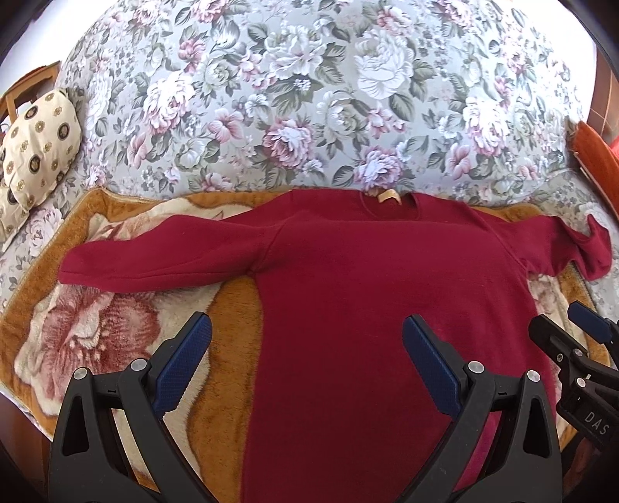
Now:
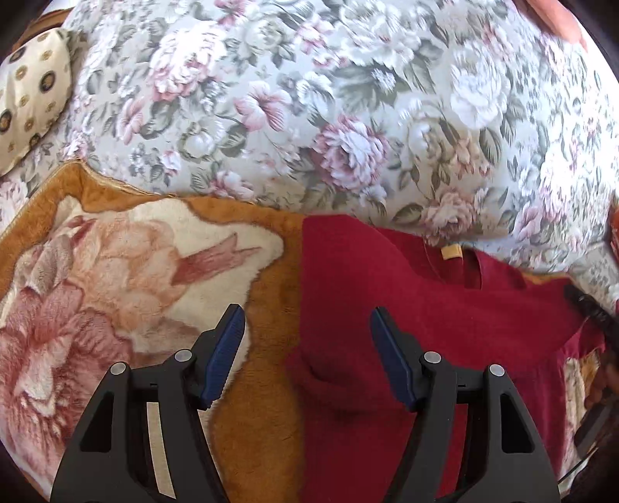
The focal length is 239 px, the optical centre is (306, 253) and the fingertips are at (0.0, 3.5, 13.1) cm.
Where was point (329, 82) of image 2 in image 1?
[265, 97]
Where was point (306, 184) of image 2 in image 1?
[265, 170]
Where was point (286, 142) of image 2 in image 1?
[245, 145]
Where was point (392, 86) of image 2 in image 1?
[309, 88]
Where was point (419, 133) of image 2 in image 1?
[335, 115]
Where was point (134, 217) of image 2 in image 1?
[152, 214]
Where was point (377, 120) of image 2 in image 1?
[302, 114]
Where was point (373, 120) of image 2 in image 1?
[299, 115]
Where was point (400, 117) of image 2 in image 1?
[318, 108]
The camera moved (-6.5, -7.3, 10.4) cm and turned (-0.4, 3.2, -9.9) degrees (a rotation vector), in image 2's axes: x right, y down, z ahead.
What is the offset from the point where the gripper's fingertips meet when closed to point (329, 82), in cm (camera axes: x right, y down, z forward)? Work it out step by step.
In image 1: (265, 97)
Lens distortion: too large to triangulate
Estimated depth ≈ 21.3 cm
Right of the camera ≈ 2.5 cm
Down from the camera ≈ -18.9 cm
From the fingertips = (right, down, depth) - fingertips = (2.5, -18.9, 21.3) - (0.0, 3.5, 13.1) = (2.5, -22.4, 8.2) cm
If I closed now, would that point be between the fingertips? no
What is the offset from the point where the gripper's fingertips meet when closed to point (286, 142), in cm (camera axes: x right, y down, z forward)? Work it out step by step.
In image 1: (245, 145)
Lens distortion: too large to triangulate
Estimated depth ≈ 24.4 cm
Right of the camera ≈ -2.2 cm
Down from the camera ≈ -12.4 cm
From the fingertips = (right, down, depth) - fingertips = (-2.2, -12.4, 24.4) - (0.0, 3.5, 13.1) = (-2.2, -15.9, 11.3) cm
If I closed now, would that point be between the fingertips? no
